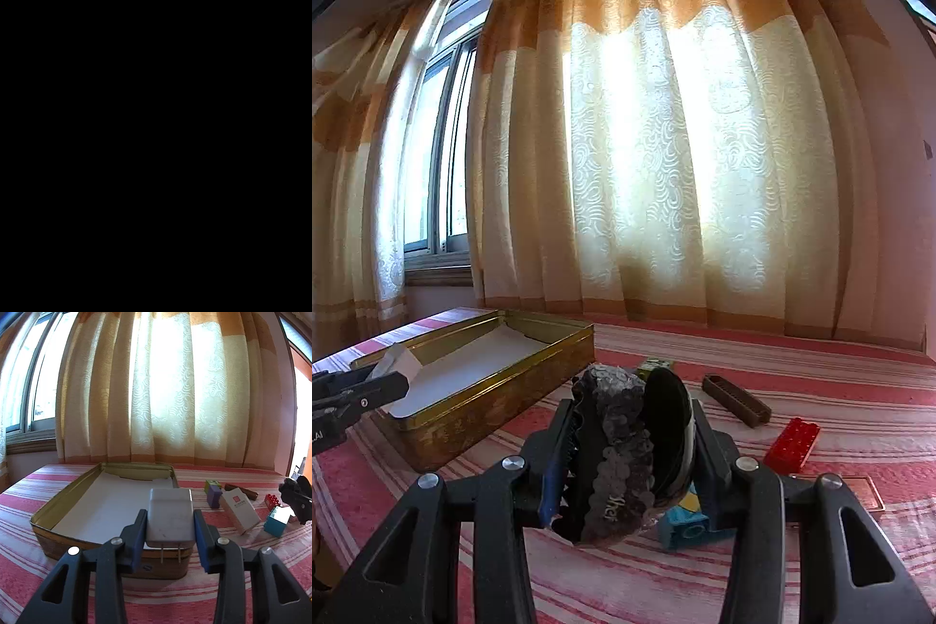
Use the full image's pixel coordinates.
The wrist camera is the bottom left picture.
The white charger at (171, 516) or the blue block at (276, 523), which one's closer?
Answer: white charger
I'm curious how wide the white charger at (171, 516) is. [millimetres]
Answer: 34
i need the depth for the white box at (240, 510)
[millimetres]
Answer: 216
